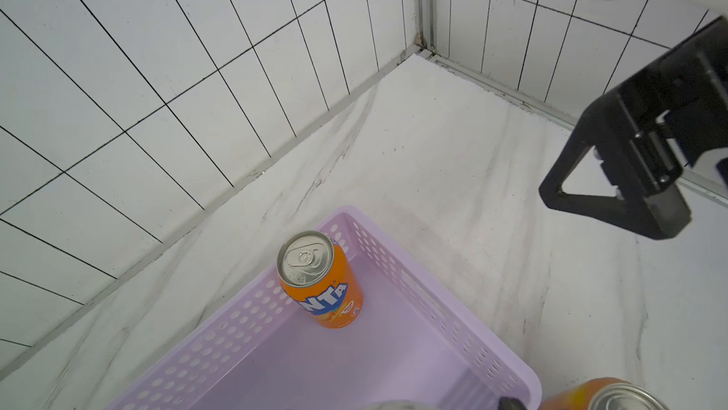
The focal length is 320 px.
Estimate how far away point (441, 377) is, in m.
0.321
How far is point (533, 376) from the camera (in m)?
0.241
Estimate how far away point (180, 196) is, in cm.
47.5
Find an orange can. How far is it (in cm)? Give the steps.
Location: (319, 281)
Endpoints: (289, 295), (349, 265)
Apparent size = sqrt((349 - 289)^2 + (295 - 265)^2) = 67 px
True size ≈ 6.0 cm
Distance = focal length * true size / apparent size = 320 * 6.0 / 67 = 28.7 cm
